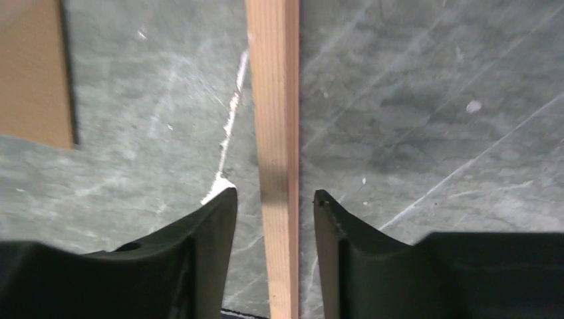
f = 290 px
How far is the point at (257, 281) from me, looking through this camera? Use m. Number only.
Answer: 0.228
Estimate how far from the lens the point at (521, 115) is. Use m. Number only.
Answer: 0.148
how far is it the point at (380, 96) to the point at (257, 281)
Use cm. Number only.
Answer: 16.9
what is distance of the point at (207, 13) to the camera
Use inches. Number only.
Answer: 5.1
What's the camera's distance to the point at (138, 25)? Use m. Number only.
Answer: 0.133
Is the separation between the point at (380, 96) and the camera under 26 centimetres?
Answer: yes
